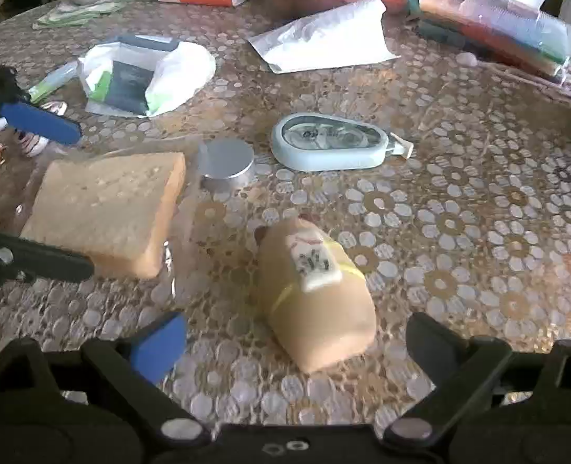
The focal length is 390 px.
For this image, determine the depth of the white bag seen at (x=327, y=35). About 33.8 centimeters.
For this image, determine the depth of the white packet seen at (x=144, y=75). About 29.1 centimeters.
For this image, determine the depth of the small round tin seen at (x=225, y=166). About 24.8 centimeters.
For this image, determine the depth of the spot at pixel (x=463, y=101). About 31.6 centimeters.
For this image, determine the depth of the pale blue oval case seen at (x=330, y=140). About 26.1 centimeters.
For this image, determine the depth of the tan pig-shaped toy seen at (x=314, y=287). About 15.9 centimeters.
